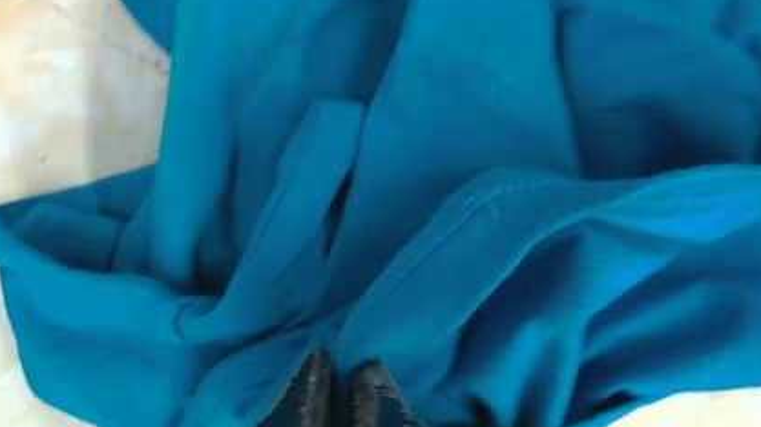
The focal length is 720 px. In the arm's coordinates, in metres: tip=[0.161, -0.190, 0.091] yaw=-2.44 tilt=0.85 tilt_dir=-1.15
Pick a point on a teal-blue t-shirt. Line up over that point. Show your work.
Teal-blue t-shirt: pixel (495, 145)
Spot straight below the gripper: (321, 359)
Offset right in the image ≈ 0.050 m
Offset up in the image ≈ 0.052 m
Image right, in the arm's axes = (cos(yaw), sin(yaw)) = (cos(-2.44), sin(-2.44)) = (-0.764, -0.645)
Image up, in the arm's axes = (-sin(yaw), cos(yaw)) = (0.645, -0.764)
Move = offset right × image right + offset up × image up = 0.050 × (-0.764, -0.645) + 0.052 × (0.645, -0.764) = (-0.005, -0.072) m
Target = tip + move = (0.161, -0.190) + (-0.005, -0.072) = (0.156, -0.262) m
Length of the move = √((-0.005)² + (-0.072)²) = 0.072 m
Lined up to begin with (within 0.02 m)? 0.072 ≥ 0.02, so no
